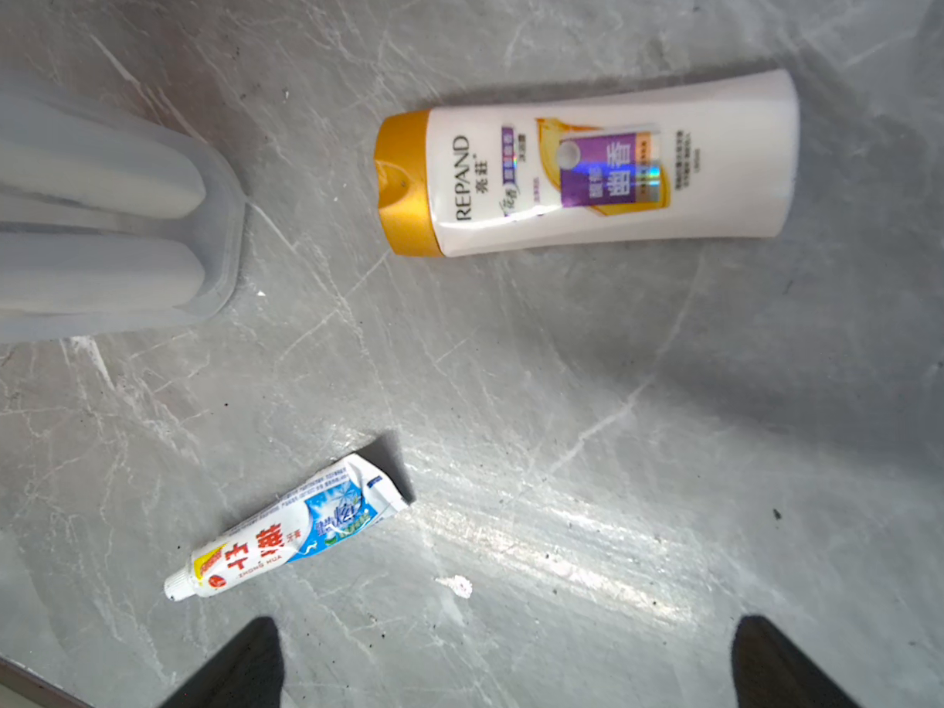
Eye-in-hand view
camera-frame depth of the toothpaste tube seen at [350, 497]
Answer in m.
Looks like 0.193m.

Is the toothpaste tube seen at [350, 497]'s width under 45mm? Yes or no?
yes

